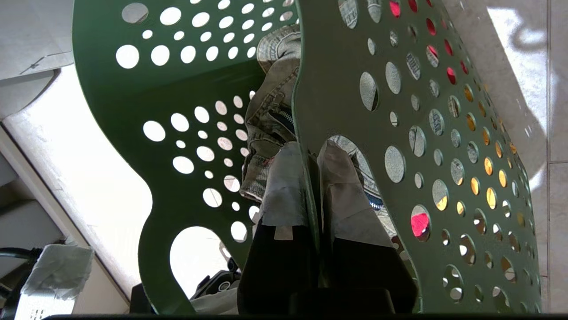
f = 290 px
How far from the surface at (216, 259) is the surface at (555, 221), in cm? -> 82 cm.
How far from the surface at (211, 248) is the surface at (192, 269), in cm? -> 20 cm.
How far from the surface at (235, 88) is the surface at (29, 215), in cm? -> 176 cm.
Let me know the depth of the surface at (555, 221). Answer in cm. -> 40 cm.
